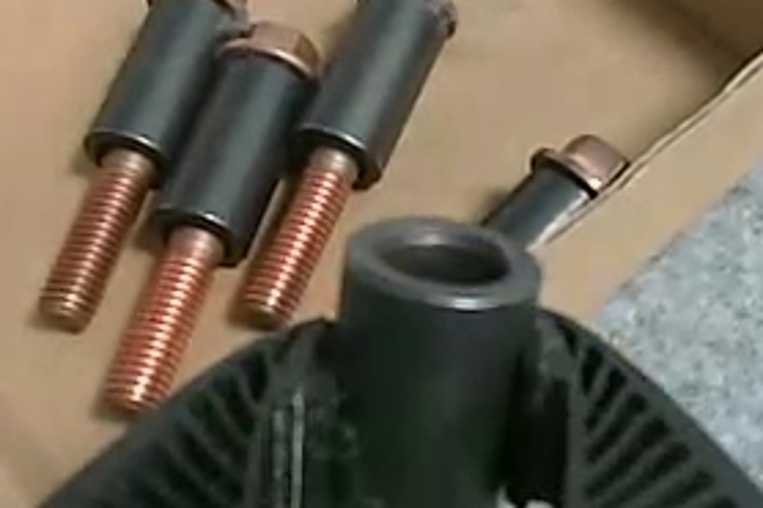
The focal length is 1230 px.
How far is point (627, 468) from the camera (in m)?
0.103
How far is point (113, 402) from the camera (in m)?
0.192
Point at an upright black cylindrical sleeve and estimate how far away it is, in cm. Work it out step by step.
Location: (421, 443)
Edge pixels: (305, 398), (511, 446)
Span in the image = √((511 - 305)² + (446 - 398)²) = 212 px
Real span ≈ 2.1 cm
Depth = focal length × real span / span in the image = 1230 × 2.1 / 212 = 12.2 cm
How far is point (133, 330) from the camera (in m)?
0.196
